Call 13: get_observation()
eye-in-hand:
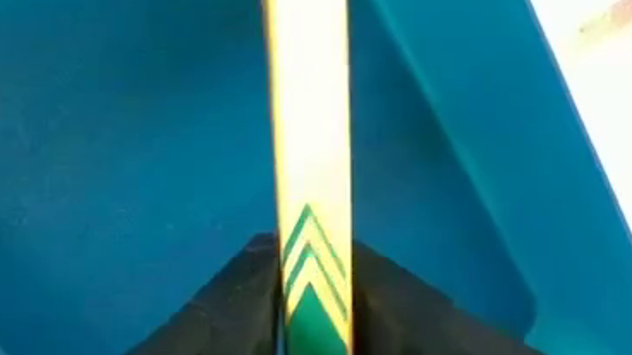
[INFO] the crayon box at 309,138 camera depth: 8 centimeters
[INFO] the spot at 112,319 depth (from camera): 19 centimeters
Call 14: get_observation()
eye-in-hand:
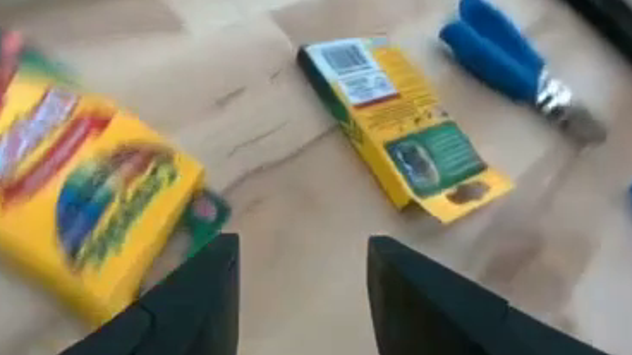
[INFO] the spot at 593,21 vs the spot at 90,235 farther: The spot at 593,21
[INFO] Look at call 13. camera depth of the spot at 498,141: 17 centimeters
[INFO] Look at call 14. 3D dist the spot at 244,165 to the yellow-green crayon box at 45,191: 9 centimeters
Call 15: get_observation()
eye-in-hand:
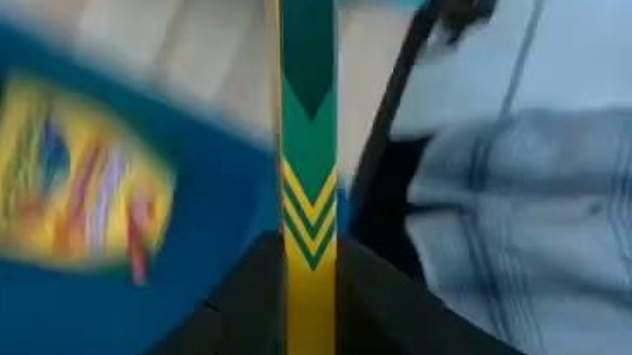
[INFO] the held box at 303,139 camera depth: 9 centimeters
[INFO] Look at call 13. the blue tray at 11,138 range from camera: 16 centimeters
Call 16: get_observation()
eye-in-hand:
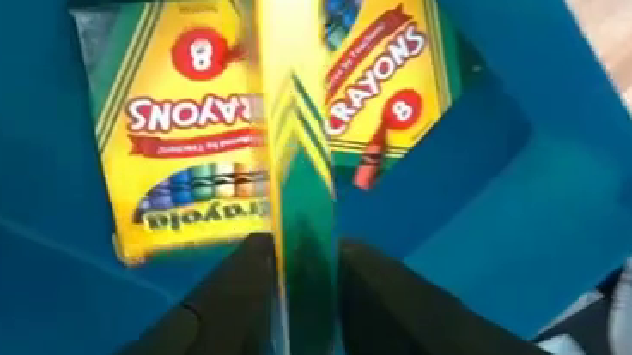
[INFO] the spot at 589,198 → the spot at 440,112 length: 8 centimeters
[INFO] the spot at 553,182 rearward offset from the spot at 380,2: 7 centimeters
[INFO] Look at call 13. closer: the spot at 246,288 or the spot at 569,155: The spot at 246,288
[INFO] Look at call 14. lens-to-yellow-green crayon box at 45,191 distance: 18 centimeters
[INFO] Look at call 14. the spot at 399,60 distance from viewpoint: 32 centimeters
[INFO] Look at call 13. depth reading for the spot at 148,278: 19 centimeters
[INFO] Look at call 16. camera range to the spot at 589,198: 25 centimeters
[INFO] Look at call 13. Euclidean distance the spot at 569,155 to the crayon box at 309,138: 9 centimeters
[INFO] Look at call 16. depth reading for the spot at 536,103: 25 centimeters
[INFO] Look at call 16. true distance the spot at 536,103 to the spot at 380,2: 10 centimeters
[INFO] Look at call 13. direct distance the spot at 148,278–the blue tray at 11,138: 6 centimeters
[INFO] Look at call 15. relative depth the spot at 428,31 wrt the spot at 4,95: 22 centimeters
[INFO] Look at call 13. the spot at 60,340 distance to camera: 18 centimeters
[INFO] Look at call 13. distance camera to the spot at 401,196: 20 centimeters
